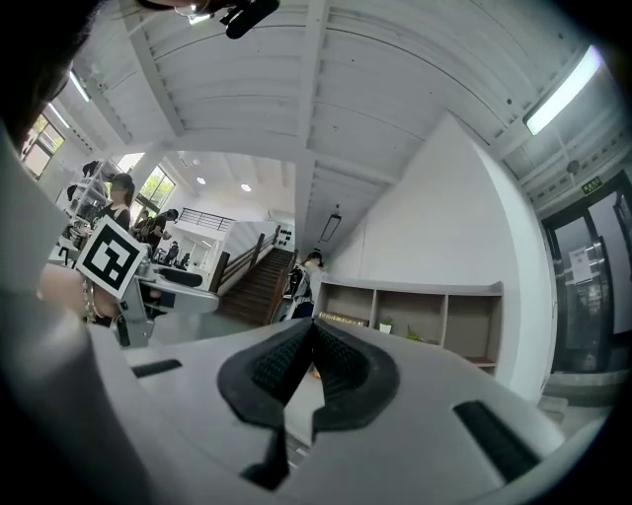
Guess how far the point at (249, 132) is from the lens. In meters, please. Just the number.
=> 1.524
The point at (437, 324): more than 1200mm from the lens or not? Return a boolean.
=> False
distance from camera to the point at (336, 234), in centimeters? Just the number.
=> 382.4
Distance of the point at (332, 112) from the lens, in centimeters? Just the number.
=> 121.3
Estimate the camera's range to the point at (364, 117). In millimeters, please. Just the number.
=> 1188
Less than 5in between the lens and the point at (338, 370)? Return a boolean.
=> True
